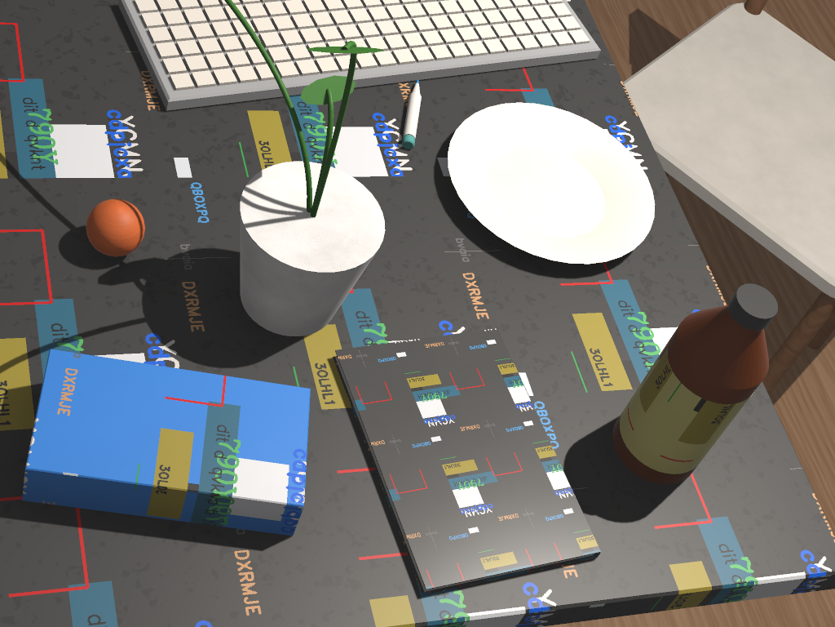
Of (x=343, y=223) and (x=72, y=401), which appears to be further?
(x=343, y=223)

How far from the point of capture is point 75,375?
3.081 feet

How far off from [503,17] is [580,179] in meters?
0.199

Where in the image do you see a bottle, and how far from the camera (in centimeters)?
(695, 387), 97.8 centimeters

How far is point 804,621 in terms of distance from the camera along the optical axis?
205.9cm

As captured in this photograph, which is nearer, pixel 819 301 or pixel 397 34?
pixel 397 34

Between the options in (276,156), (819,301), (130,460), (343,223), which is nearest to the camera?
(130,460)

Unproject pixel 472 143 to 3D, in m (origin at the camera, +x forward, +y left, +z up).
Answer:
(1.223, -0.048, 0.147)

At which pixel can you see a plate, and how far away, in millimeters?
(551, 183), 1231 millimeters

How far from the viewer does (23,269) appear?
1.031m

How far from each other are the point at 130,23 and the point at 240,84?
11.3cm

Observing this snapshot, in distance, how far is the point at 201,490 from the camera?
0.911m

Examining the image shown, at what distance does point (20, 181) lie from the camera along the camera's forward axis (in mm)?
1082

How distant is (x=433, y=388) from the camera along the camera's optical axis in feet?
3.448

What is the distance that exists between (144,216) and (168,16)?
0.716ft

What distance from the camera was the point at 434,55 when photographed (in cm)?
127.9

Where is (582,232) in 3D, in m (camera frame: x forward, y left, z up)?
(1.204, -0.140, 0.069)

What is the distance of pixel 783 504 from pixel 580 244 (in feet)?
0.886

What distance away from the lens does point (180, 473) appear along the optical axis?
914 millimetres
